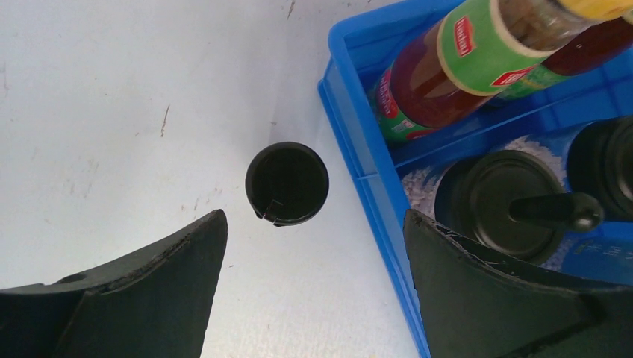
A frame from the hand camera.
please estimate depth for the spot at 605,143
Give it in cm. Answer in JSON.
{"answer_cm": 17.2}
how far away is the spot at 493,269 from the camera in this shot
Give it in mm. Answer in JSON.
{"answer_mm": 78}
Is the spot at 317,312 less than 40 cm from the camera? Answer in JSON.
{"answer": true}
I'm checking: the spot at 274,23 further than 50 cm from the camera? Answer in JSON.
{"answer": false}
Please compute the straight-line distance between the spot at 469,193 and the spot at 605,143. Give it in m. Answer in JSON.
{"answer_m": 0.086}
